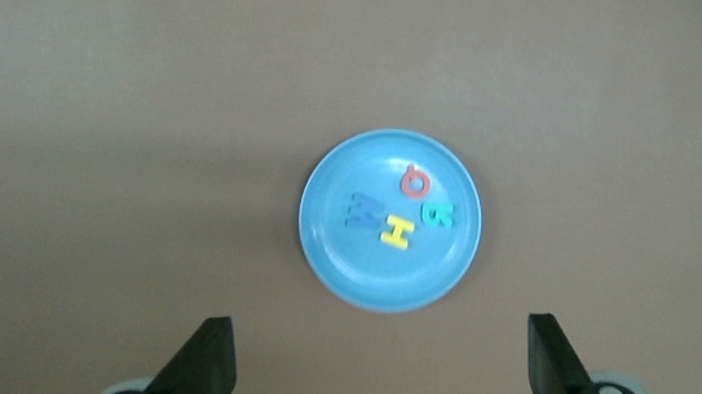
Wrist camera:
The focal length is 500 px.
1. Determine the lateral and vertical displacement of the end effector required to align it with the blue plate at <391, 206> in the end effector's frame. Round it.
1 centimetre to the left, then 6 centimetres down
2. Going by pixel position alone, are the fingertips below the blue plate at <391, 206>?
yes
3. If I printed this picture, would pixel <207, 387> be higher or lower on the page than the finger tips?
lower
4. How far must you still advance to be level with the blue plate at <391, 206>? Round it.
39 centimetres
